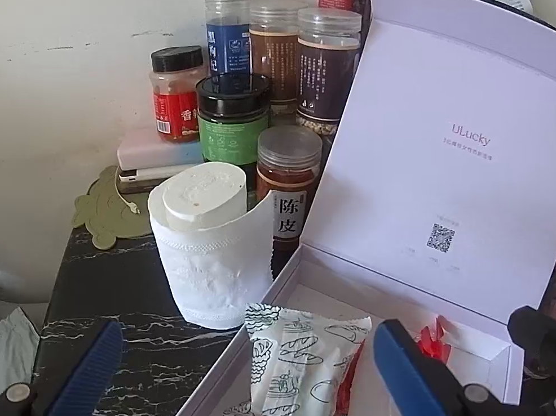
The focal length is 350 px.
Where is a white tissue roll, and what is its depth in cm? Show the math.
Pixel: (208, 195)
Edge pixels: (163, 203), (246, 188)
Size in the image = √((246 − 163)² + (203 − 188)²) = 84 px
Actual size ≈ 5.8 cm
Distance = focal length × actual size / size in the image = 350 × 5.8 / 84 = 24.2 cm
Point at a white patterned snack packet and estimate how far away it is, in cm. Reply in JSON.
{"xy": [302, 358], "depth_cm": 22.5}
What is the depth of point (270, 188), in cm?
31.4
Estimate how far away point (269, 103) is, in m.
0.316
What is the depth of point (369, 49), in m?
0.273
